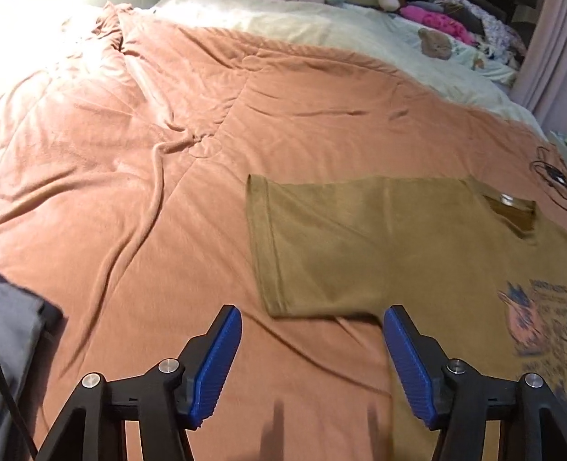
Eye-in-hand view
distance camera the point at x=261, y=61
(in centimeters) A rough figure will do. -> 61 cm
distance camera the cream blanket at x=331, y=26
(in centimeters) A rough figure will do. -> 63 cm
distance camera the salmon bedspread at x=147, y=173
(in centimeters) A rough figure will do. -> 34 cm
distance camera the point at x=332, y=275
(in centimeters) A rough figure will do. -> 27 cm
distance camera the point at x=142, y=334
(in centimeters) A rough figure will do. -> 21 cm
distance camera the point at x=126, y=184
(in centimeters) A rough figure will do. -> 32 cm
